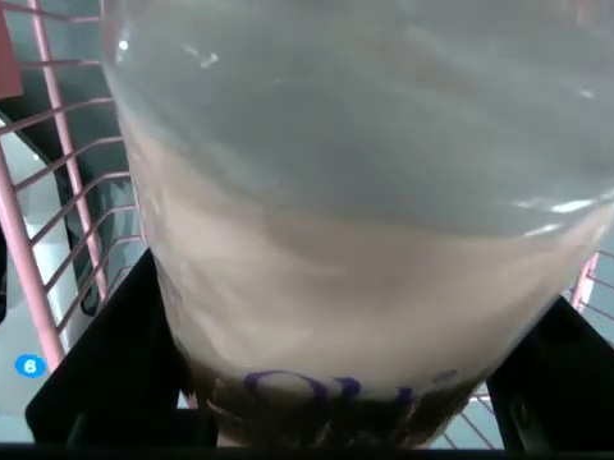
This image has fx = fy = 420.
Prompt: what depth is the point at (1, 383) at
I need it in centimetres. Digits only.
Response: 69.0

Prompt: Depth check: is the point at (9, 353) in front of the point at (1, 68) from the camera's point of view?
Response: nope

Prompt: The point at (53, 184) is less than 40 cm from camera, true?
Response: nope

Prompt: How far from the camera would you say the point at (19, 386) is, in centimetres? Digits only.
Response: 68.6

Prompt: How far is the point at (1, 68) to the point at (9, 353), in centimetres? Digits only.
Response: 71.1

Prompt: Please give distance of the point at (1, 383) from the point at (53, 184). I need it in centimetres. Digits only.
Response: 36.7

